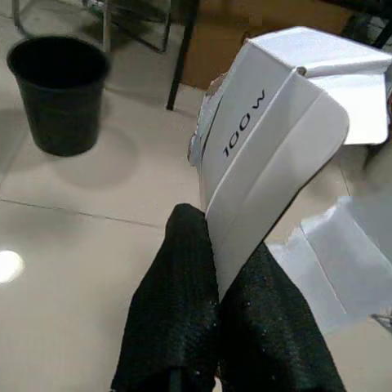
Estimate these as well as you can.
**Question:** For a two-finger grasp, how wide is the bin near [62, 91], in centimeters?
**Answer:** about 22.6 cm

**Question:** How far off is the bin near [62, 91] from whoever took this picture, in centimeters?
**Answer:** about 79.9 cm

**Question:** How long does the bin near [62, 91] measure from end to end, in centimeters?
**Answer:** about 32.2 cm

